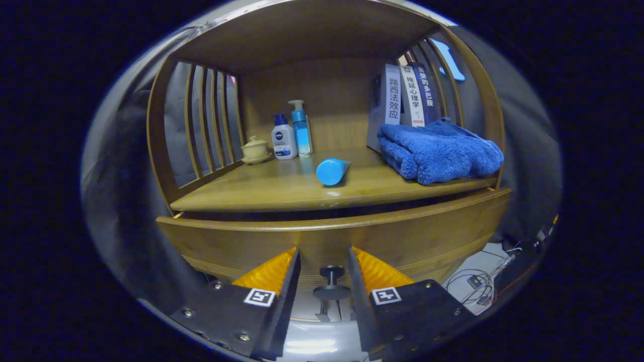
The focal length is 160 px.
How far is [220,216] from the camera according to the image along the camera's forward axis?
0.585ft

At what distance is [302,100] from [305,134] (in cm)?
12.1

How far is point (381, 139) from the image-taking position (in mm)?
277

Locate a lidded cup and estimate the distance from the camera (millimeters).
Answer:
(256, 149), 401 millimeters

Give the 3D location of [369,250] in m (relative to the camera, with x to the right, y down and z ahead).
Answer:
(0.039, 0.066, 0.138)

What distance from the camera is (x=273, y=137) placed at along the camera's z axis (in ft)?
1.330

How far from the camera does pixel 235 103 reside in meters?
0.400

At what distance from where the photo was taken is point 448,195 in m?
0.160

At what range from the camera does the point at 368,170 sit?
247mm

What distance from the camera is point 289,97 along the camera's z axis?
42.5 cm

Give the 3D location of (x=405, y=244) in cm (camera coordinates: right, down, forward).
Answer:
(7.5, 6.2, 13.6)

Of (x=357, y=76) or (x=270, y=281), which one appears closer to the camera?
(x=270, y=281)

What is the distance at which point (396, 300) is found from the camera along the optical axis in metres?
0.056

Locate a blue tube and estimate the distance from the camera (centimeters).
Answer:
(331,171), 18.6 centimeters

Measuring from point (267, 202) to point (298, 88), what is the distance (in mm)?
437

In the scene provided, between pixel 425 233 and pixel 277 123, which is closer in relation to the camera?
pixel 425 233

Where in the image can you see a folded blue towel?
(437, 153)

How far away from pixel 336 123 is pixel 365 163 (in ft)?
0.800

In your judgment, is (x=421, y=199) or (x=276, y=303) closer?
(x=276, y=303)

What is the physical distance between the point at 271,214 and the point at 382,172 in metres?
0.164
